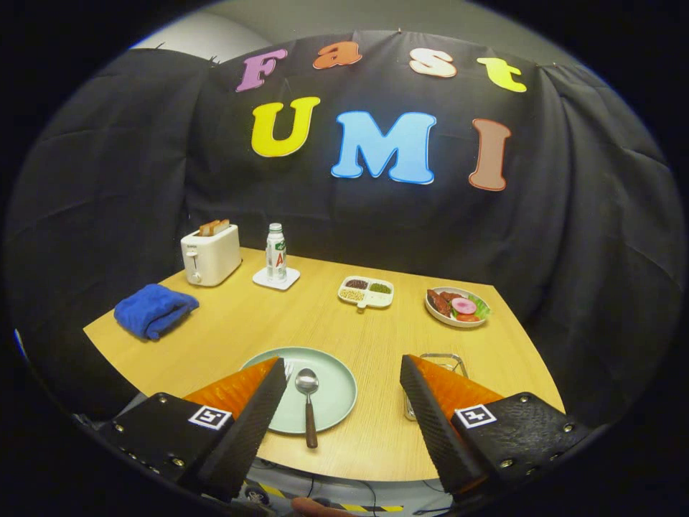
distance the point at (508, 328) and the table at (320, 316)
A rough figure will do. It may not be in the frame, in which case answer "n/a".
52 cm
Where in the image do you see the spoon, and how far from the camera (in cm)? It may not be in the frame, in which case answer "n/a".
(308, 402), 29 cm
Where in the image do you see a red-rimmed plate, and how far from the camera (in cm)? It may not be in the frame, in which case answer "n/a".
n/a
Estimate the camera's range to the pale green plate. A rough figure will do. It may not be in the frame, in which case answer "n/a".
35 cm
